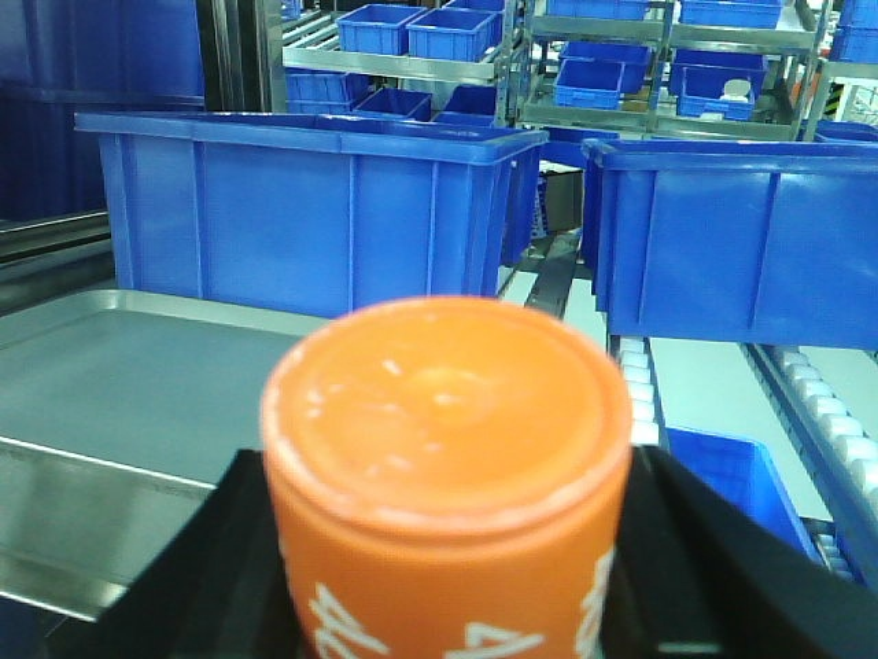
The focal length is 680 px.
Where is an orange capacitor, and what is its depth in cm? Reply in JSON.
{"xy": [446, 413], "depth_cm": 8.2}
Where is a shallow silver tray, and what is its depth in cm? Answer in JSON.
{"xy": [139, 372], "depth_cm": 47.6}
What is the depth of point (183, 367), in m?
0.49
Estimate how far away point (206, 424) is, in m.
0.41
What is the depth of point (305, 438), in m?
0.08
